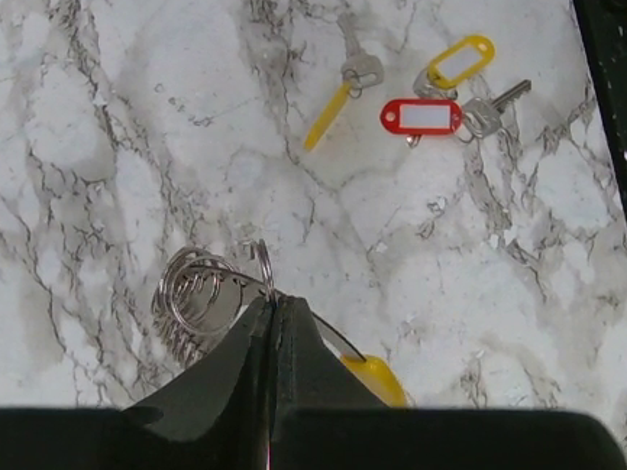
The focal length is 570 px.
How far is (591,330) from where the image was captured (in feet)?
1.082

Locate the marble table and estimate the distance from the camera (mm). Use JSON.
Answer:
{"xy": [54, 103], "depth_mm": 344}

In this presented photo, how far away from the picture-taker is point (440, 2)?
1.212ft

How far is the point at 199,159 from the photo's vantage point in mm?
341

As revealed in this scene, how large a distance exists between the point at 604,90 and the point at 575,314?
5.75 inches

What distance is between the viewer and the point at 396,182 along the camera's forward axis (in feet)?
1.126

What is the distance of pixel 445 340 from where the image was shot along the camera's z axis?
0.325m

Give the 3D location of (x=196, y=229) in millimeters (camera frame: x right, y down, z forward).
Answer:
(-69, -3, 332)

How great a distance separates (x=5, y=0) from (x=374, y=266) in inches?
11.33

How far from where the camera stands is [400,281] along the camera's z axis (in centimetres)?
33.1

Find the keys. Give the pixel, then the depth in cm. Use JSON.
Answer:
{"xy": [430, 103], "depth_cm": 34.7}

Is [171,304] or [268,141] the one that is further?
[268,141]

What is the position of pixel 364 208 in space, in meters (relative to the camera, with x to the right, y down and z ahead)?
(0.030, -0.015, 0.339)

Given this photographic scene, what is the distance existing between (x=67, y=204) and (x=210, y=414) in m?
0.293

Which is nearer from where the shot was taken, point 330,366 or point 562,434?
point 562,434

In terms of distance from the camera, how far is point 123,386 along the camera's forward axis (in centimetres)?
31.2

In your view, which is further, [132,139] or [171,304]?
[132,139]

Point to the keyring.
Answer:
(199, 298)

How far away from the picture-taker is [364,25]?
1.193 ft

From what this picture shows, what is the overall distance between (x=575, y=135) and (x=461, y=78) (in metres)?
0.079
